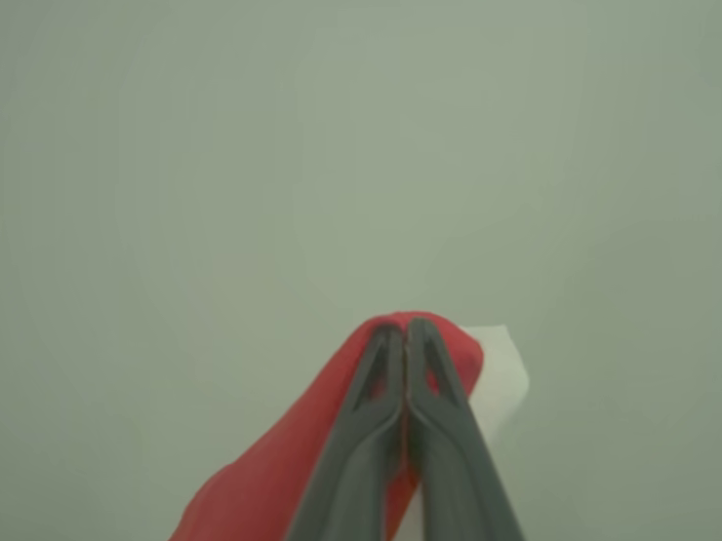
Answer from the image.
Input: Checking: how far is point (461, 129) from my camera right now?
A) 13.9 cm
B) 22.3 cm
C) 57.7 cm
D) 35.9 cm
Output: C)
Input: the depth at point (48, 255)?
A) 116.8 cm
B) 54.4 cm
C) 79.7 cm
Output: B)
Input: Along the viewing direction, how far away is point (240, 427)?
A) 90.0 cm
B) 130.5 cm
C) 62.0 cm
Output: C)
Input: How much distance separates the camera from point (608, 118)?
A) 33.6 cm
B) 92.4 cm
C) 55.7 cm
D) 20.3 cm
Output: C)
Input: Please estimate how far point (328, 131) lies from point (48, 255).
A) 57.7 cm
B) 33.8 cm
Output: B)
Input: distance camera point (479, 90)
A) 57.7 cm
B) 188.3 cm
C) 104.2 cm
D) 340.1 cm
Output: A)
Input: Estimate the camera's range to point (150, 508).
A) 61.9 cm
B) 110.9 cm
Output: A)
